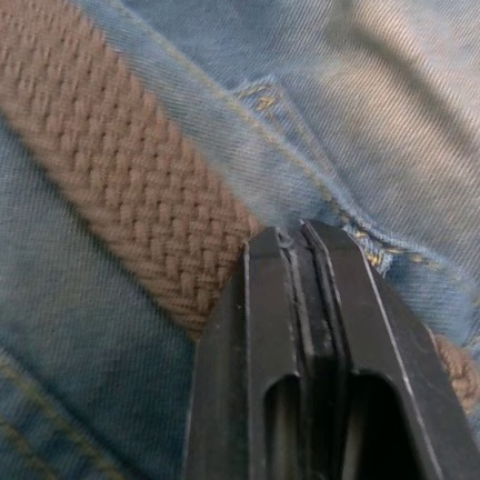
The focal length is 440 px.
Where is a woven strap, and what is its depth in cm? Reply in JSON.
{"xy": [148, 196], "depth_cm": 8.9}
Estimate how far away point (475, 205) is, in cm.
10.2
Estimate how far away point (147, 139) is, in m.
0.10
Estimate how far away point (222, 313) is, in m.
0.07
